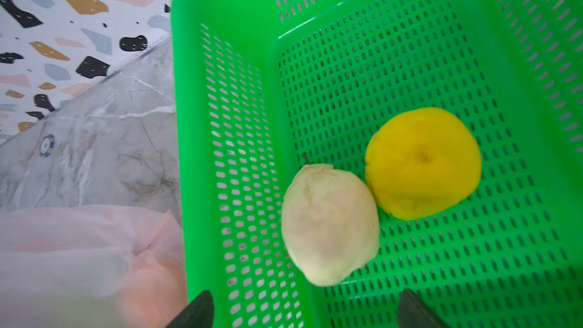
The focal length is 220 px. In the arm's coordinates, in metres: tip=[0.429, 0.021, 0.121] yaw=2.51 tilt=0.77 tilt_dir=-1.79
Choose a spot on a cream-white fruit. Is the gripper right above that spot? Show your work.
Cream-white fruit: at (331, 224)
Going straight down, the gripper lands at: (329, 279)
Gap right in the picture ≈ 0.003 m
Gap up in the picture ≈ 0.031 m
Picture right, in the arm's axes = (cos(yaw), sin(yaw)) = (cos(2.51), sin(2.51)) = (-0.807, 0.590)
Picture up, in the arm's axes = (-sin(yaw), cos(yaw)) = (-0.590, -0.807)
Move = gap right * picture right + gap up * picture up = 0.003 * (-0.807, 0.590) + 0.031 * (-0.590, -0.807) = (-0.021, -0.023) m
Goal = tip + move = (0.429, 0.021) + (-0.021, -0.023) = (0.408, -0.002) m
Length of the move = sqrt((-0.021)^2 + (-0.023)^2) = 0.031 m
Lined up (within 0.02 m)? 0.031 >= 0.02, so no
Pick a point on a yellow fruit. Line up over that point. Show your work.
Yellow fruit: at (422, 163)
Going straight down, the gripper lands at: (329, 279)
Gap right in the picture ≈ 0.058 m
Gap up in the picture ≈ 0.063 m
Picture right, in the arm's axes = (cos(yaw), sin(yaw)) = (cos(2.51), sin(2.51)) = (-0.807, 0.590)
Picture up, in the arm's axes = (-sin(yaw), cos(yaw)) = (-0.590, -0.807)
Move = gap right * picture right + gap up * picture up = 0.058 * (-0.807, 0.590) + 0.063 * (-0.590, -0.807) = (-0.084, -0.017) m
Goal = tip + move = (0.429, 0.021) + (-0.084, -0.017) = (0.345, 0.004) m
Length of the move = sqrt((-0.084)^2 + (-0.017)^2) = 0.086 m
Lined up before moving (within 0.02 m)? 0.086 >= 0.02, so no
